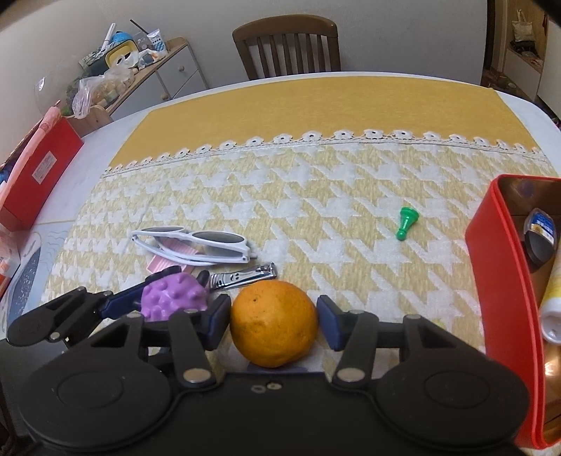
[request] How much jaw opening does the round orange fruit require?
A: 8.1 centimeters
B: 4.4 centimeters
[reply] B: 4.4 centimeters
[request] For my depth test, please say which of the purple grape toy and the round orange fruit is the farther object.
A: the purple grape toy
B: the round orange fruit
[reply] A: the purple grape toy
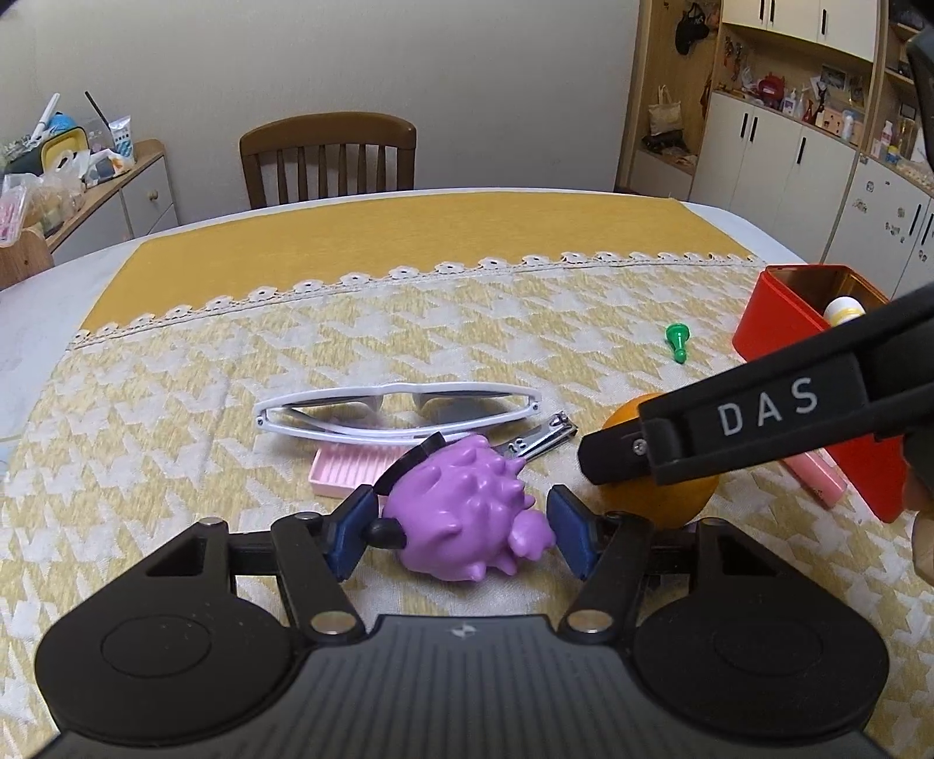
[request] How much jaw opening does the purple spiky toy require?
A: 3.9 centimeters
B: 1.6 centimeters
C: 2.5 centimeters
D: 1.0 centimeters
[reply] A: 3.9 centimeters
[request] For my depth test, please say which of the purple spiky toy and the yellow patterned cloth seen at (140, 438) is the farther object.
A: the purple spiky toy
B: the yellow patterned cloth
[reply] B: the yellow patterned cloth
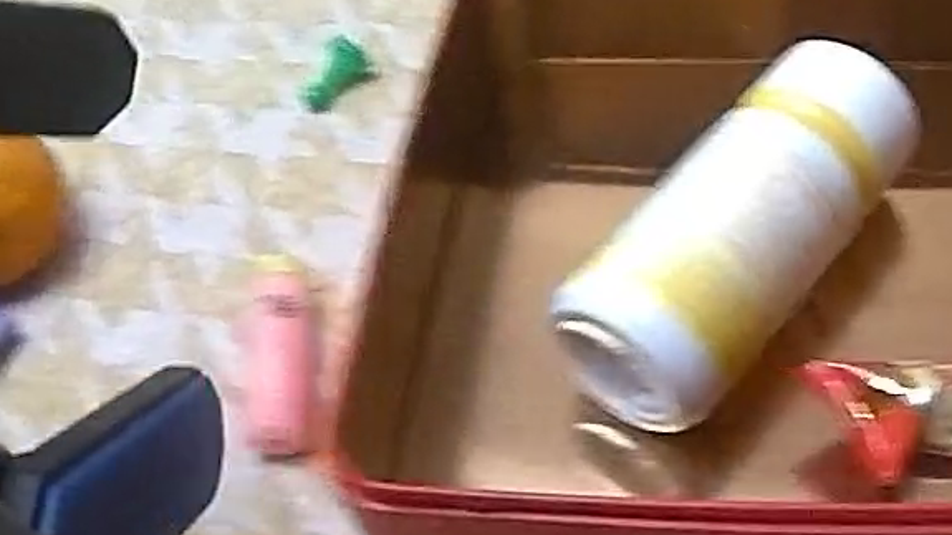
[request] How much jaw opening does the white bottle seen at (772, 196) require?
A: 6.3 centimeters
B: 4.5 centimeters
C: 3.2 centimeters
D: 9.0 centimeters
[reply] B: 4.5 centimeters
